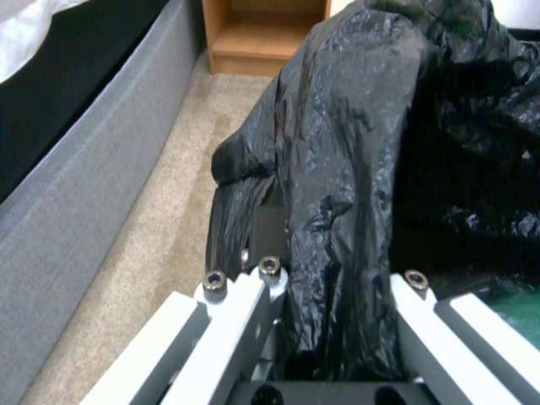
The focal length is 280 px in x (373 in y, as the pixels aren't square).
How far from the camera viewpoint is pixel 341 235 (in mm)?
90

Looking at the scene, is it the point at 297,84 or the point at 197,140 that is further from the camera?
the point at 197,140

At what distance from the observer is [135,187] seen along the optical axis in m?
0.638

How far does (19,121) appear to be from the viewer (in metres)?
0.404

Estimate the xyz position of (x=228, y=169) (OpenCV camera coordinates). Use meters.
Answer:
(-0.024, -0.014, 0.160)

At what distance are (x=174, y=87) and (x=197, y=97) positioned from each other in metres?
0.098

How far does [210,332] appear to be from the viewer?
7.3cm

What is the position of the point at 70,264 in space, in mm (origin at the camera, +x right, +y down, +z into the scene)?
(-348, 84, 478)

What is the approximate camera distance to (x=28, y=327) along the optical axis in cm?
41.6

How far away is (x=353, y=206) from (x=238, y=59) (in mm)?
942

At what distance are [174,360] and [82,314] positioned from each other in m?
0.548

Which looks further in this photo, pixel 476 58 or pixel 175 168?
pixel 175 168

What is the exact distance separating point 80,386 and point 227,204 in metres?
0.458

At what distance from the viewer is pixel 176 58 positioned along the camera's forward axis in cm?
80.6

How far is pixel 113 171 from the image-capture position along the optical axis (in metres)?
0.563

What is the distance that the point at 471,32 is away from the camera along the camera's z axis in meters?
0.127

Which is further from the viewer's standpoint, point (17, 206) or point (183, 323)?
point (17, 206)

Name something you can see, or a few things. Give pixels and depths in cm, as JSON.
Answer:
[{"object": "bag", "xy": [349, 140], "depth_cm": 9.5}]
